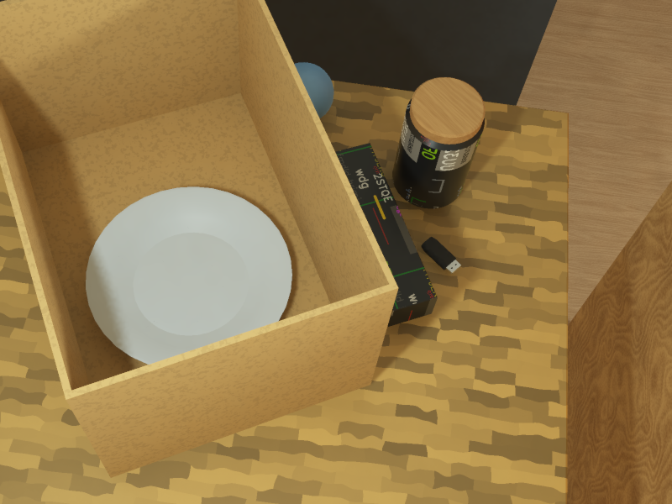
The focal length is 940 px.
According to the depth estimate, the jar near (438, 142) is 911mm from the camera.
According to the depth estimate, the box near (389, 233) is 958mm from the camera.
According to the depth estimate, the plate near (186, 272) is 959mm from the camera.
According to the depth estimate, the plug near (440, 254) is 984mm from the camera.
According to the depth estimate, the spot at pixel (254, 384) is 794mm from the camera.
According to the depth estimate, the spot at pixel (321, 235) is 904mm from the camera.
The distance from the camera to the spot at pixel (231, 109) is 1062mm.
